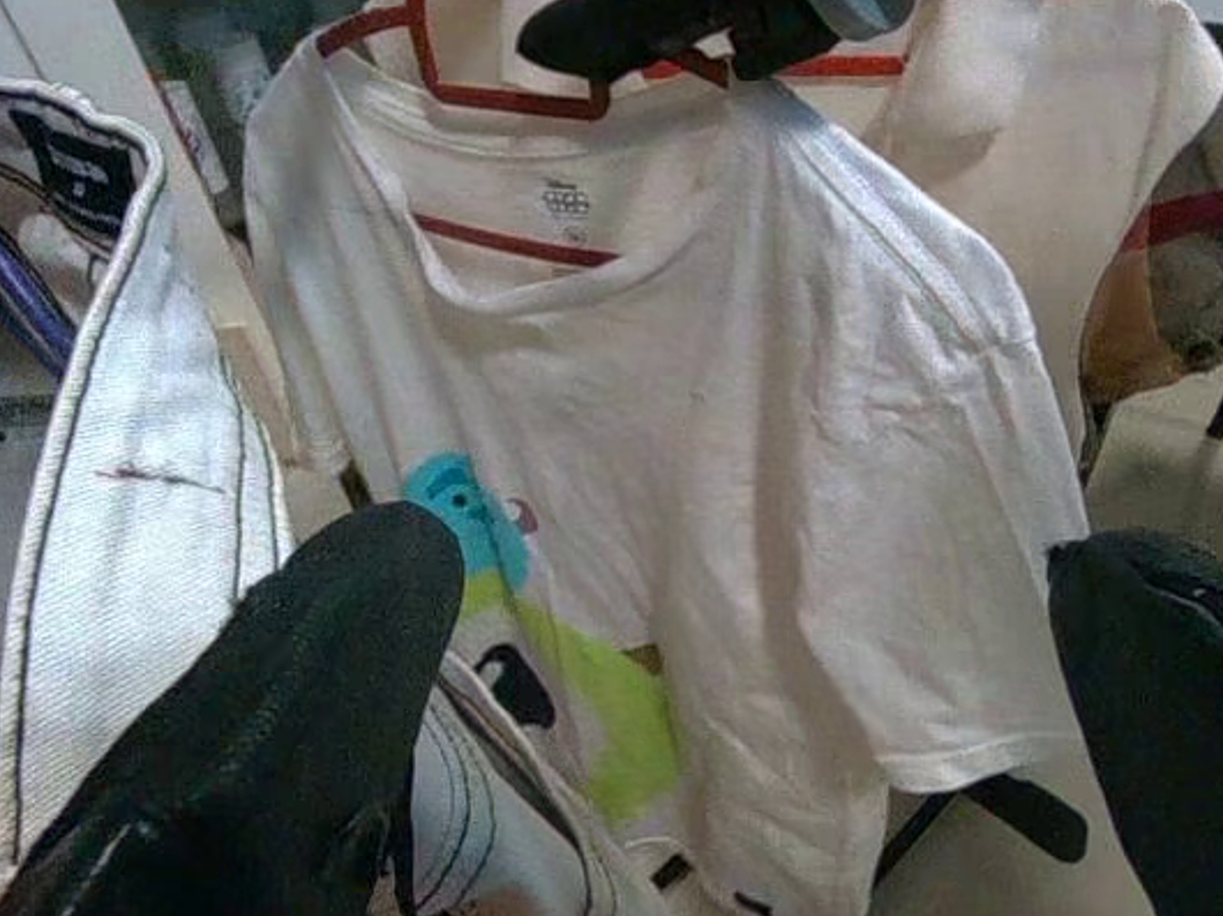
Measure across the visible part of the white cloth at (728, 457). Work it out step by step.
Real size ≈ 37.9 cm
Edges: (368, 65), (1009, 764)
Apparent size = √((1009 - 368)² + (764 - 65)²) = 948 px
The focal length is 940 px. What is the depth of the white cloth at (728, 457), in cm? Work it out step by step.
Depth = focal length · real size / apparent size = 940 · 37.9 / 948 = 37.6 cm
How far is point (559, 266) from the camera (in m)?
0.379
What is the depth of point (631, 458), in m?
0.432
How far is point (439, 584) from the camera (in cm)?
9.6
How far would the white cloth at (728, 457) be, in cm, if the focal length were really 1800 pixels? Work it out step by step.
Depth = focal length · real size / apparent size = 1800 · 37.9 / 948 = 72.0 cm
